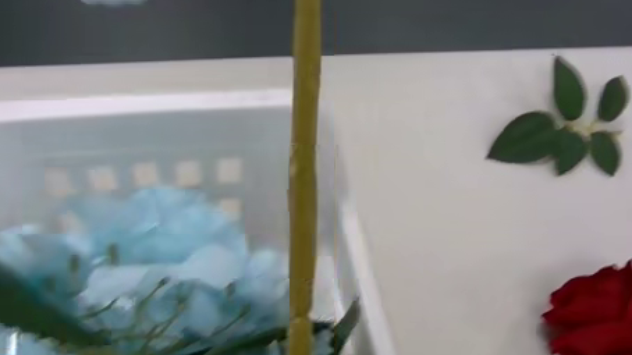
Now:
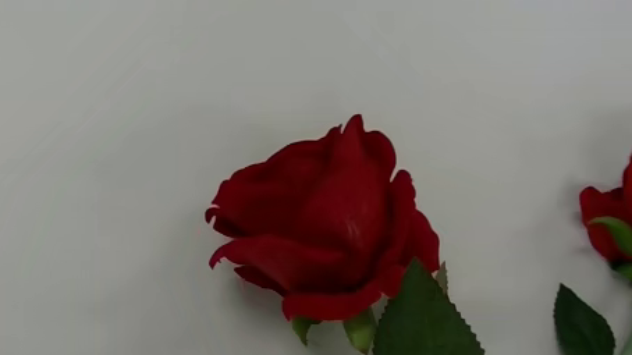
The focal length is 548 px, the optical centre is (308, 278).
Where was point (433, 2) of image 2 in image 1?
[619, 193]
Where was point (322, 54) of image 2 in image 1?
[564, 226]
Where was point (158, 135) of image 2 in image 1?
[485, 275]
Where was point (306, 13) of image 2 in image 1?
[550, 202]
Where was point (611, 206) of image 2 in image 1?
out of view
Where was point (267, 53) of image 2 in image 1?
[534, 226]
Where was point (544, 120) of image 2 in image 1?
out of view
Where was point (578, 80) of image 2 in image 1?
out of view
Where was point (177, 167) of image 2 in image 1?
[500, 293]
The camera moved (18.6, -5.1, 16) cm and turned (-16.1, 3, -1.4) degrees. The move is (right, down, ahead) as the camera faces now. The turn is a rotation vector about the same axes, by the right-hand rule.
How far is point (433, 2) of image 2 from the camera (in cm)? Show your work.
Same point in image 1: (619, 193)
Lens distortion: small
Without the rotation = (619, 193) rotated by (16.1, -3, 1.4) degrees = (611, 37)
Parallax in x = 611 − 433 = 178 px
Pixels from centre = 611 − 308 = 303 px
Depth = (focal length × move right − pixels from centre × move ahead) / parallax = (548 × 18.6 − 303 × 16) / 178 = (10192.8 − 4848) / 178 = 5344.8 / 178 = 30.0 cm
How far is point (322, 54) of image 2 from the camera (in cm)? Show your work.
Same point in image 1: (564, 226)
Lens distortion: small
Without the rotation = (564, 226) rotated by (16.1, -3, 1.4) degrees = (549, 72)
Parallax in x = 549 − 322 = 227 px
Pixels from centre = 549 − 308 = 241 px
Depth = (focal length × move right − pixels from centre × move ahead) / parallax = (548 × 18.6 − 241 × 16) / 227 = (10192.8 − 3856) / 227 = 6336.8 / 227 = 27.9 cm
